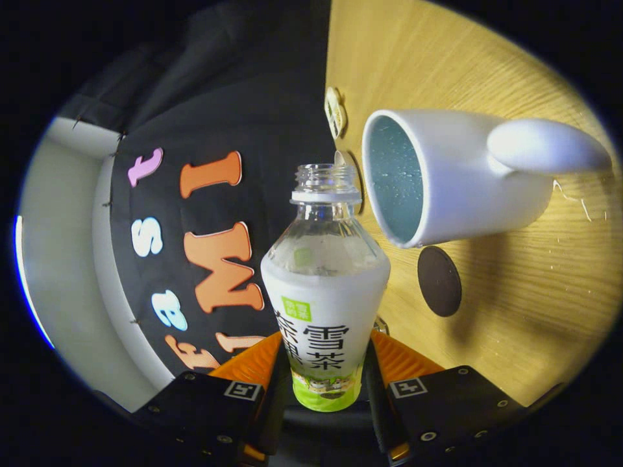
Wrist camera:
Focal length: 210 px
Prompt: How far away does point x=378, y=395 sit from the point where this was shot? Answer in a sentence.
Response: The range from the camera to point x=378, y=395 is 2.3 inches.

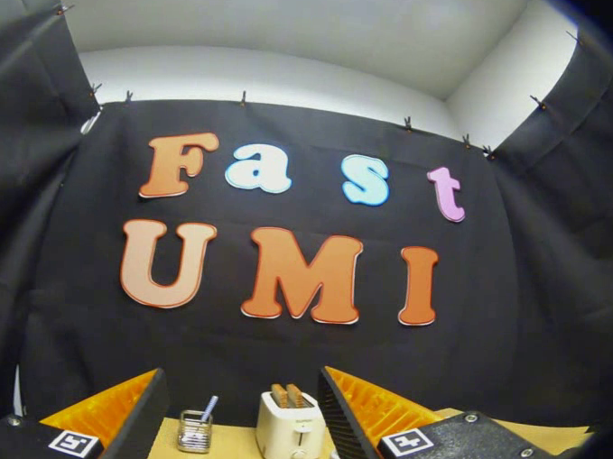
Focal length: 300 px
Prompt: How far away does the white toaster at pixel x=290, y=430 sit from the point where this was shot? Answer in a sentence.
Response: The range from the camera to the white toaster at pixel x=290, y=430 is 16.1 inches.

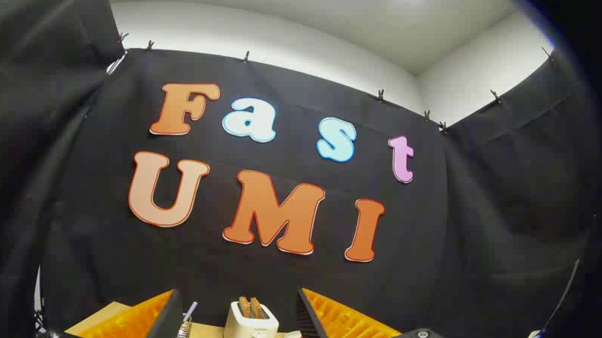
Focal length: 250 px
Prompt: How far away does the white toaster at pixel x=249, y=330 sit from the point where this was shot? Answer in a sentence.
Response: The range from the camera to the white toaster at pixel x=249, y=330 is 17.7 inches.

